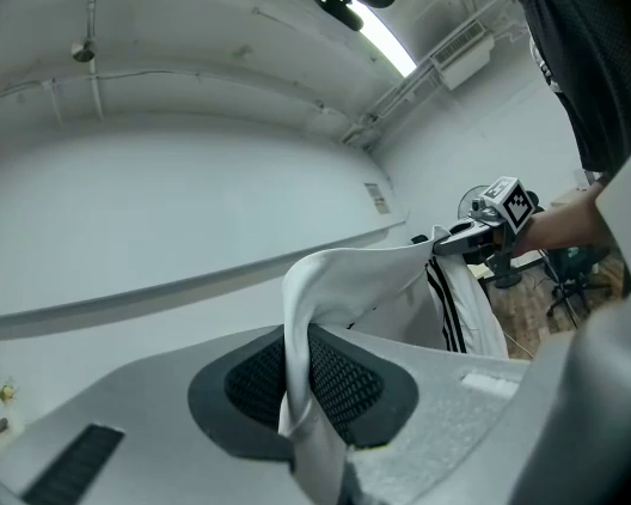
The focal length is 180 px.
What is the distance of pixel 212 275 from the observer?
1.177 meters

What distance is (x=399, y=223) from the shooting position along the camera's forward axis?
293.0cm

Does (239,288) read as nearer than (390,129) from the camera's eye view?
Yes

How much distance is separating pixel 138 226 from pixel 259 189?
3.277 ft

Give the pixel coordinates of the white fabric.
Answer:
(349, 281)

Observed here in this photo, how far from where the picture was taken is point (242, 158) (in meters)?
1.460

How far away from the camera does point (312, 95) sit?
1784 millimetres

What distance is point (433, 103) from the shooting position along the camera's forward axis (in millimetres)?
2150

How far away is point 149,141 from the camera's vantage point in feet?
3.152

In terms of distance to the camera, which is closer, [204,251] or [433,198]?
[204,251]

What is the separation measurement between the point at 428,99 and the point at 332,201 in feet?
8.500

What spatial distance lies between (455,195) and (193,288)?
3516 millimetres

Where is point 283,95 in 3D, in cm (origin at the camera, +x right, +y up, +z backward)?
(-30.9, 166.4, -148.8)

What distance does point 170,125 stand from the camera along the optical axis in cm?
109.0

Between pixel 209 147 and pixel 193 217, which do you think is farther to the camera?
pixel 209 147

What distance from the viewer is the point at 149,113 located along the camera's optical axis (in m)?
0.978

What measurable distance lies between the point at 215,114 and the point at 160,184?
3.505 feet

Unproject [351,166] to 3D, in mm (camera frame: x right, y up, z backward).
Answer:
(578, 1302, -2579)
